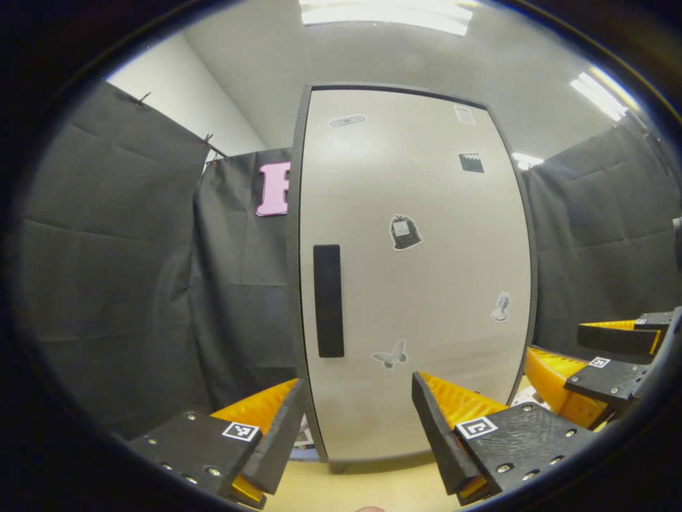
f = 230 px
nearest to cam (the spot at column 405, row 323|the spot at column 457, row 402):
the spot at column 457, row 402
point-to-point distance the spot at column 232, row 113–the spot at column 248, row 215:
1.98 meters
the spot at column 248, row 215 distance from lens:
1.03 meters
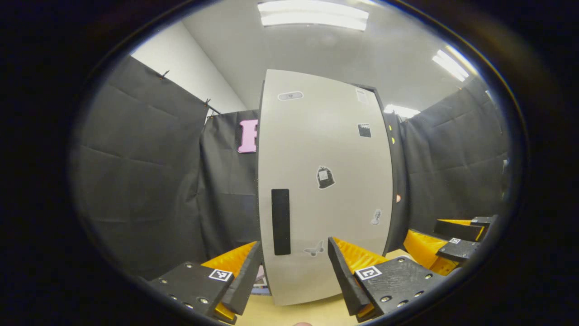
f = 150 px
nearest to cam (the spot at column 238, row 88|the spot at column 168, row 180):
the spot at column 168, row 180
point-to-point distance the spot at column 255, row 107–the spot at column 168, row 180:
2.95 meters
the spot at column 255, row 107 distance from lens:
3.15 meters
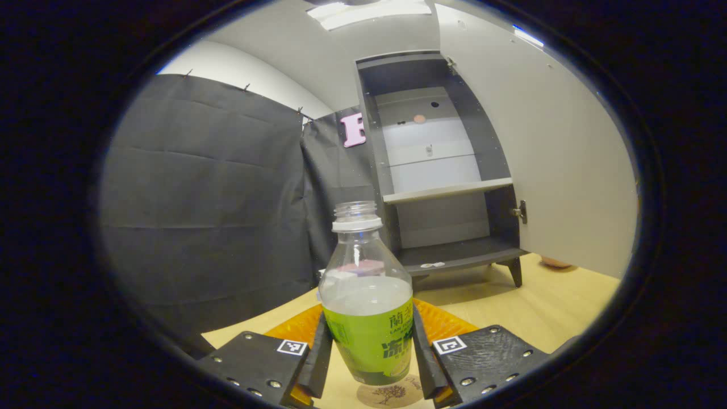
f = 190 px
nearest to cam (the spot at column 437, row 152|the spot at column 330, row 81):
the spot at column 437, row 152
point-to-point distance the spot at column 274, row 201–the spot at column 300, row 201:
0.19 meters
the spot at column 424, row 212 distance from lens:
0.70 meters
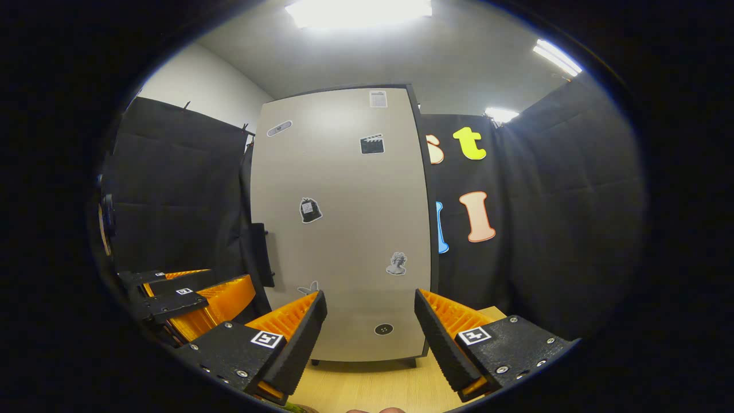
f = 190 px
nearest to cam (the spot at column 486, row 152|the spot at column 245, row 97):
the spot at column 486, row 152
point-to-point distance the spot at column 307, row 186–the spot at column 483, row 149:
1.15 meters
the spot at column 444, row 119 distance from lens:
1.10 meters
